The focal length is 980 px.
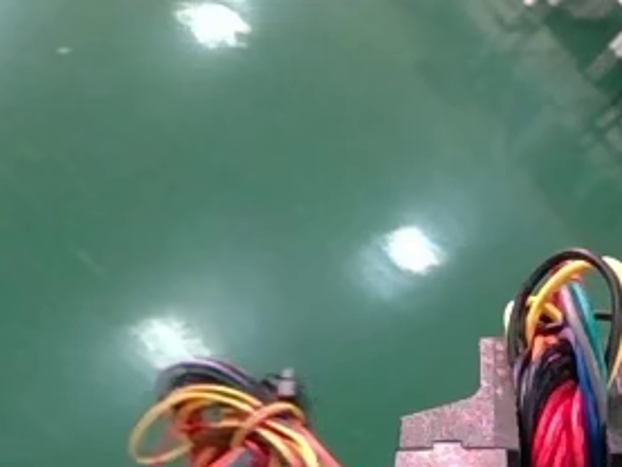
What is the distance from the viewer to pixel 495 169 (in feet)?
8.662

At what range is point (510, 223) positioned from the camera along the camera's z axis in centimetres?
250.8

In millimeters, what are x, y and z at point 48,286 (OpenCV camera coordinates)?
(-384, 85, 1558)

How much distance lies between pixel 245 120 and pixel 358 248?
1.141 feet

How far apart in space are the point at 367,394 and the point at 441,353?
26.3cm

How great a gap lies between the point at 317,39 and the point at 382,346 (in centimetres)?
91.8

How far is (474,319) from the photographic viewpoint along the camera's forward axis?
7.035 feet

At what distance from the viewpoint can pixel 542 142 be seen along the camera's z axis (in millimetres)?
2919

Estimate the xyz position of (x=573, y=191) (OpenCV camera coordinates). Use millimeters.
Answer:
(774, -126, 2843)

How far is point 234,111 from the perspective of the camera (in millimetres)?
2118

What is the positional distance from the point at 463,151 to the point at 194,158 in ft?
2.948

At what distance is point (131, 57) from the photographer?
2.029m

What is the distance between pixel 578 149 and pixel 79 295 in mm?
1934

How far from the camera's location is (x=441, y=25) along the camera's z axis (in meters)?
2.997

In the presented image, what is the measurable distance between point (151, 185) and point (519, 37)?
6.198 ft

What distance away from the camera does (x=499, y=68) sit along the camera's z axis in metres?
3.074

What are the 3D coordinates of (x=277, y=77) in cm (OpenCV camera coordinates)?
(-6.2, -34.0, 228.4)

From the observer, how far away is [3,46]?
6.048 ft
